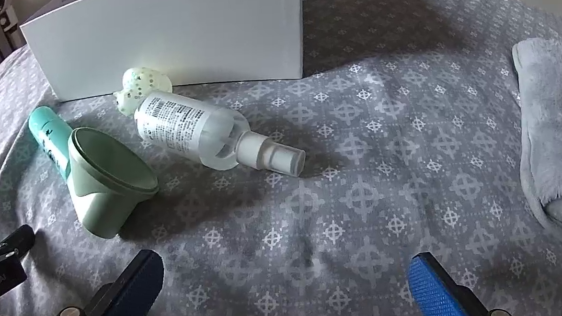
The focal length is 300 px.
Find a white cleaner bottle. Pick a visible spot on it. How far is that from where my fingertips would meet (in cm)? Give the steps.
Where the fingertips would meet: at (284, 248), depth ≈ 12.9 cm
White cleaner bottle: at (203, 131), depth ≈ 17.6 cm
Forward = object depth − fingertip depth = 17.6 − 12.9 = 4.7 cm
Right of the fingertips ≈ -4.9 cm
Down from the fingertips ≈ -5.8 cm
Straight-line distance = √(forward² + right² + down²) = √(4.7² + (-4.9)² + (-5.8)²) = 8.9 cm
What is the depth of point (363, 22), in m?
0.309
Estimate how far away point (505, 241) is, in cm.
13.6
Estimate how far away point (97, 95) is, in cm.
27.2
